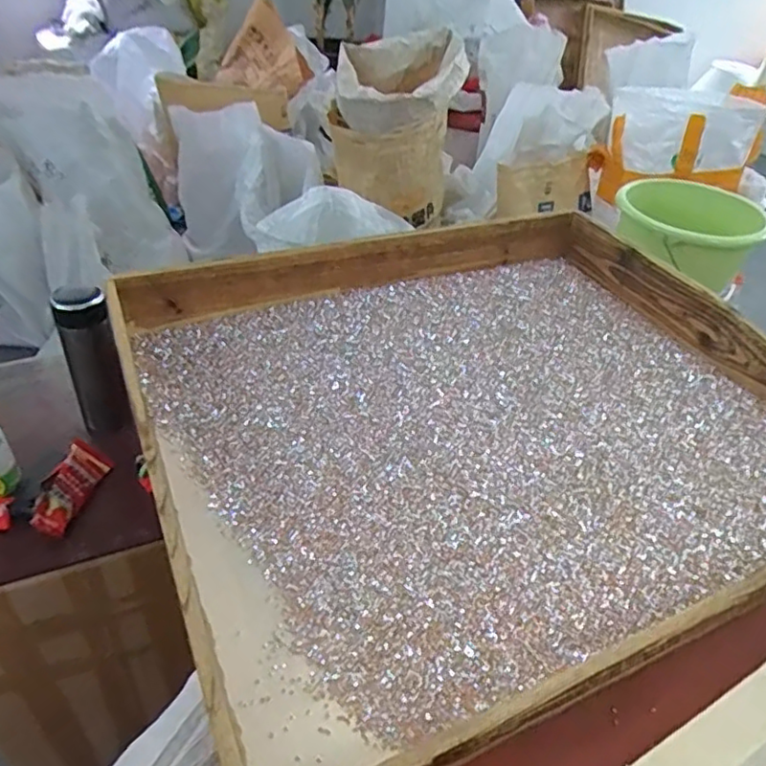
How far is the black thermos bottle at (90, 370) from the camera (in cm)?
86.9
